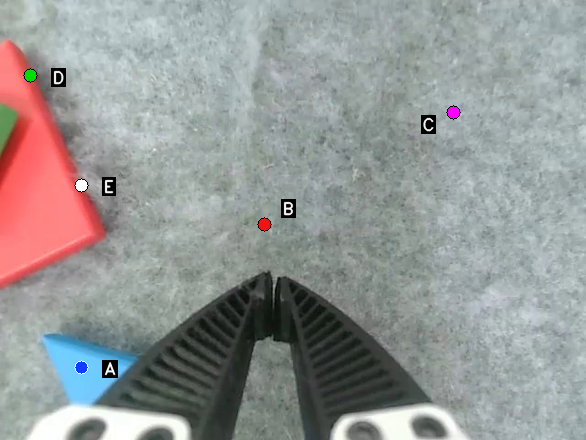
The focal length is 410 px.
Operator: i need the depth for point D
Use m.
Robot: 0.130 metres
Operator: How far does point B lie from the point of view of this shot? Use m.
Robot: 0.135 metres
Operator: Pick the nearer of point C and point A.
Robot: point A
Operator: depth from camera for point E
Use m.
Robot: 0.130 metres
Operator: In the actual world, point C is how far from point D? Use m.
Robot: 0.138 metres
